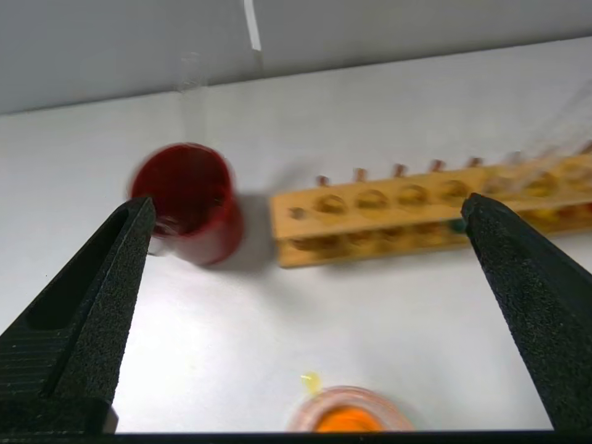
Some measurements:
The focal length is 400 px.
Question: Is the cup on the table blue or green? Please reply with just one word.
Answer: Red

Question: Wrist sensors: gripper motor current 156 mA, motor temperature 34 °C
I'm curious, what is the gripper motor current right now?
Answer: 156 mA

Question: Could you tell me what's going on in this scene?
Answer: Two dark gripper fingers reach over a pale tabletop that looks a bit blurry. On it are a dark red cup, a long wooden rack with a row of holes, and a round object with an orange middle that is partly cut off at the bottom. A grey surface rises behind the table.

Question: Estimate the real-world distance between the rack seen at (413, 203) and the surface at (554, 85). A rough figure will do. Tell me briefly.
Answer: 26 centimeters or so.

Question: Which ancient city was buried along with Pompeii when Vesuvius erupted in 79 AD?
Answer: Herculaneum was also buried by that eruption of Vesuvius.

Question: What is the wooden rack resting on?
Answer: The pale tabletop

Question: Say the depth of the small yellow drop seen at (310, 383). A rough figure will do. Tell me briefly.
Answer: Roughly 32 centimeters.

